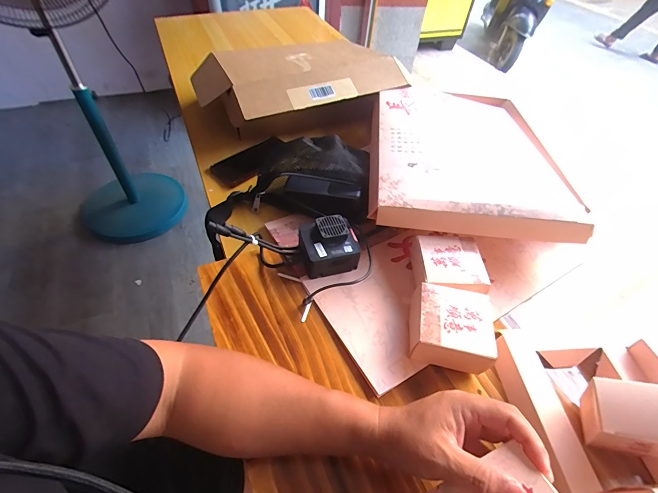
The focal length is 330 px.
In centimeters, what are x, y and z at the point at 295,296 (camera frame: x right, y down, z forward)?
(-4.8, 7.1, 47.6)

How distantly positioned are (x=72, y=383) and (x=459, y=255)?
0.440 metres

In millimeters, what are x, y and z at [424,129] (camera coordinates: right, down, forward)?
(173, -212, 607)

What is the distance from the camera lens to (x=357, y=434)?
30.1cm

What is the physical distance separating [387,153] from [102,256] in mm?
1589

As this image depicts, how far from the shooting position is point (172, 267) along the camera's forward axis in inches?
59.45

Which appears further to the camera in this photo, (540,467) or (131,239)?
(131,239)

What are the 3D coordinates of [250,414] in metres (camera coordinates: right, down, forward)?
(-0.073, 0.155, 0.308)

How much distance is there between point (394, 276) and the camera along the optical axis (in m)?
0.505

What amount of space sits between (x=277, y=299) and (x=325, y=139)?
30.5 centimetres

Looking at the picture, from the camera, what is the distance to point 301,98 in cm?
64.9

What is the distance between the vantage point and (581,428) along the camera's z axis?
0.384m

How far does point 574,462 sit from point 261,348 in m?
0.358

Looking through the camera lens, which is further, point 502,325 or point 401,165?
point 401,165

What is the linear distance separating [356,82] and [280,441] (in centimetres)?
66.1

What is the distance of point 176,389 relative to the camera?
1.019 feet

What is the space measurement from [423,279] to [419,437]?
20.9 cm

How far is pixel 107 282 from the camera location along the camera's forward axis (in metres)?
1.523

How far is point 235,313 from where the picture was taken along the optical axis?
45.7 centimetres

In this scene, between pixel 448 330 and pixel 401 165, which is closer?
pixel 448 330

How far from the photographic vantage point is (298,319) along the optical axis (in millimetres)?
451

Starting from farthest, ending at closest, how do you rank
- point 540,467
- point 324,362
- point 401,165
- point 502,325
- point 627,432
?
1. point 401,165
2. point 502,325
3. point 324,362
4. point 627,432
5. point 540,467

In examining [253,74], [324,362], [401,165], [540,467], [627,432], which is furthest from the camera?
[253,74]
